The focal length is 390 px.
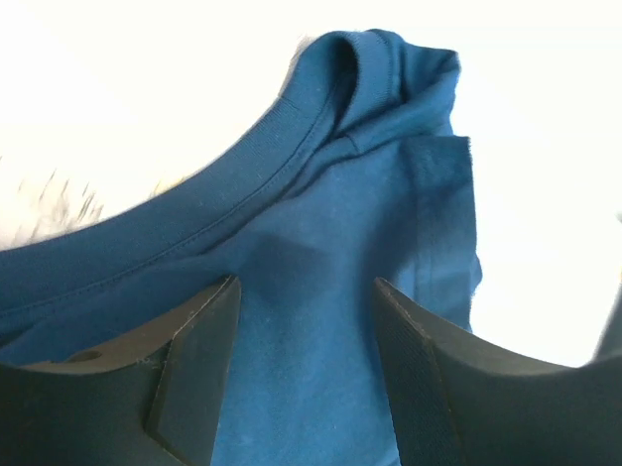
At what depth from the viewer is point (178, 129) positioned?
12.6 centimetres

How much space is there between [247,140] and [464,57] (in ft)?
0.420

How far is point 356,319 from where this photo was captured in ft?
0.548

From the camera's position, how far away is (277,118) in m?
0.144

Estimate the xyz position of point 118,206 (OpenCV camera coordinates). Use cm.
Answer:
(-6.1, -0.8, 12.1)

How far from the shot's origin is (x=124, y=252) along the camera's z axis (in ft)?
0.400

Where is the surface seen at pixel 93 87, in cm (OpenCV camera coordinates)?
(-6.3, -4.2, 11.0)

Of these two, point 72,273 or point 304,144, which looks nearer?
point 72,273

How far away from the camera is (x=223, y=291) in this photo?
0.412 ft

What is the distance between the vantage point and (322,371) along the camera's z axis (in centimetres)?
15.9

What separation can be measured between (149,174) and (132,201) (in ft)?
0.033

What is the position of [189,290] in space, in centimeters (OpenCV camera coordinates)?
(-4.1, 1.9, 13.1)

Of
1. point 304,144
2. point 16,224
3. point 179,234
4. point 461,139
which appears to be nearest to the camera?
point 16,224

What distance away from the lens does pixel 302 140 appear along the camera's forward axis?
15.1 centimetres

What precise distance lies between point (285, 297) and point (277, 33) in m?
0.096

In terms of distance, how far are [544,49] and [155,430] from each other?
10.78 inches

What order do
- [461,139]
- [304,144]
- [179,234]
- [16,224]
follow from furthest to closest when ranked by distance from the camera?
1. [461,139]
2. [304,144]
3. [179,234]
4. [16,224]

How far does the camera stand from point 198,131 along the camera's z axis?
0.130 meters

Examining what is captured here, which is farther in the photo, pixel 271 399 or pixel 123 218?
pixel 271 399

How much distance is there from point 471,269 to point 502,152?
0.090 meters

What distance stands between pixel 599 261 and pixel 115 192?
1.373 feet

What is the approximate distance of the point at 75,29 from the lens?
105mm

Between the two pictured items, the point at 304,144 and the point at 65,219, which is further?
the point at 304,144
